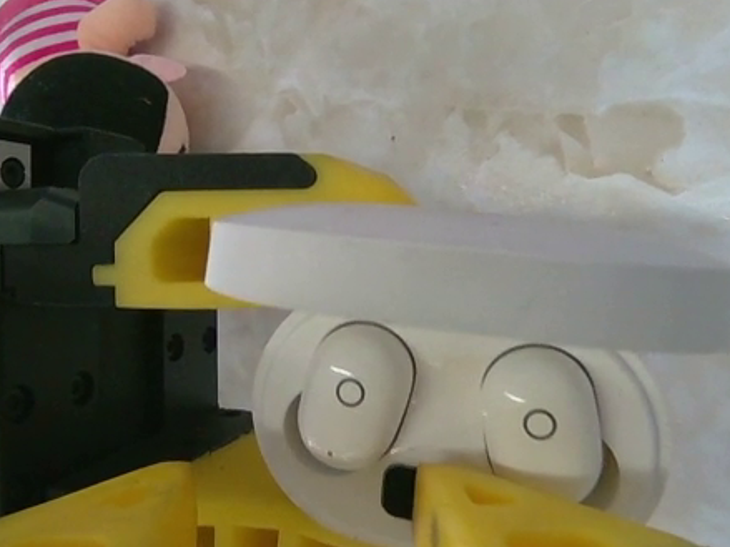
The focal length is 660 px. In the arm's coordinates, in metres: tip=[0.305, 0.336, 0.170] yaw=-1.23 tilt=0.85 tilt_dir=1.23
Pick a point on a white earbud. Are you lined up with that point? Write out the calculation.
White earbud: at (361, 369)
Spot straight below the gripper: (331, 485)
Offset right in the picture ≈ 0.006 m
Offset up in the picture ≈ 0.018 m
Picture right, in the arm's axes = (cos(yaw), sin(yaw)) = (cos(-1.23), sin(-1.23)) = (0.334, -0.942)
Picture up, in the arm's axes = (-sin(yaw), cos(yaw)) = (0.942, 0.334)
Move = offset right · picture right + offset up · picture up = 0.006 · (0.334, -0.942) + 0.018 · (0.942, 0.334) = (0.019, 0.000) m
Goal = tip + move = (0.305, 0.336) + (0.019, 0.000) = (0.324, 0.336) m
Length of the move = √(0.019² + 0.000²) = 0.019 m
Lined up (within 0.02 m)? 0.019 < 0.02, so yes
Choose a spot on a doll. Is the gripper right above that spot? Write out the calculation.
Doll: at (59, 67)
Spot straight below the gripper: (331, 485)
Offset right in the picture ≈ -0.223 m
Offset up in the picture ≈ 0.131 m
Picture right, in the arm's axes = (cos(yaw), sin(yaw)) = (cos(-1.23), sin(-1.23)) = (0.334, -0.942)
Picture up, in the arm's axes = (-sin(yaw), cos(yaw)) = (0.942, 0.334)
Move = offset right · picture right + offset up · picture up = -0.223 · (0.334, -0.942) + 0.131 · (0.942, 0.334) = (0.049, 0.254) m
Goal = tip + move = (0.305, 0.336) + (0.049, 0.254) = (0.354, 0.590) m
Length of the move = √(0.049² + 0.254²) = 0.259 m
Lined up (within 0.02 m)? 0.259 ≥ 0.02, so no
